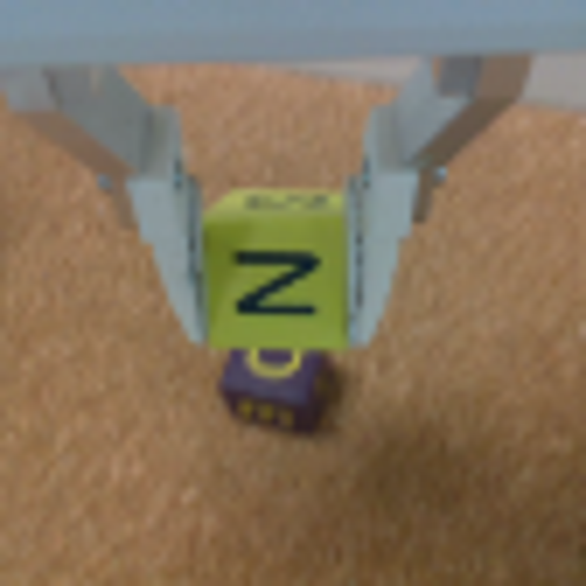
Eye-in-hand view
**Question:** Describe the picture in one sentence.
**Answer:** A gripper holds a yellow-green block with a dark letter on it above a purple block with yellow markings, over a brown surface.

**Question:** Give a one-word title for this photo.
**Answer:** Blocks

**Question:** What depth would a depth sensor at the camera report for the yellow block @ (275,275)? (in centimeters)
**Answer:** 19.6 cm

